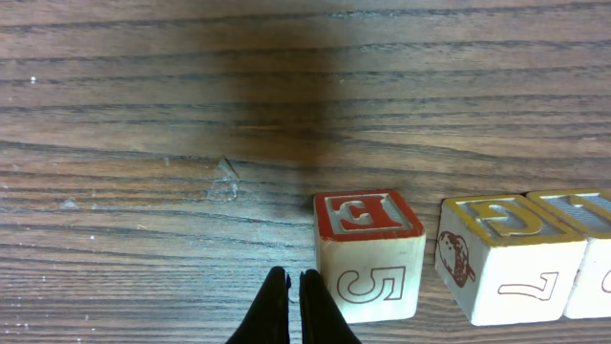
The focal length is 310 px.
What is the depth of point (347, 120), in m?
0.102
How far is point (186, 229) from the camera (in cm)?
11.4
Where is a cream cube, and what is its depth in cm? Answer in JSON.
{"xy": [510, 251], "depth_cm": 8.7}
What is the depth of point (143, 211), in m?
0.111
